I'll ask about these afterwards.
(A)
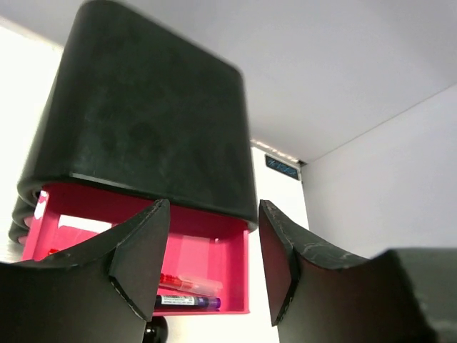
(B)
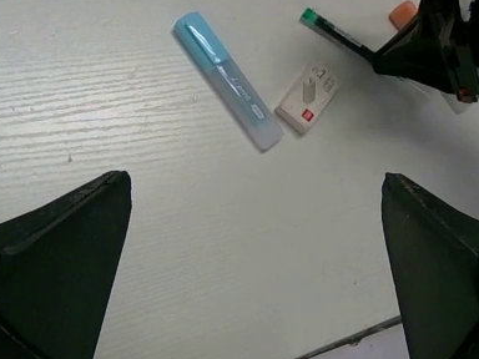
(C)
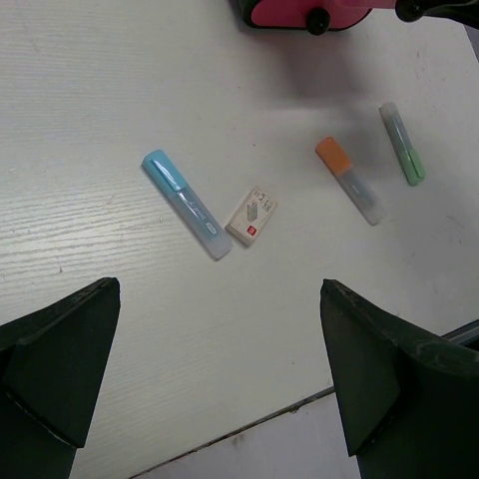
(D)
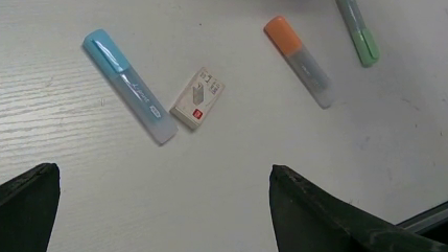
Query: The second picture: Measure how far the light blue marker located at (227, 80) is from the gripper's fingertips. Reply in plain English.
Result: Measured at the fingertips, my distance to the light blue marker located at (227, 80) is 0.228 m.
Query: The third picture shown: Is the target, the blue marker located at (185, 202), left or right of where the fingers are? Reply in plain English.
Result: For alignment with the blue marker located at (185, 202), the direction of travel is left.
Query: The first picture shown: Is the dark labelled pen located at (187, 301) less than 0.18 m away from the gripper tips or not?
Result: yes
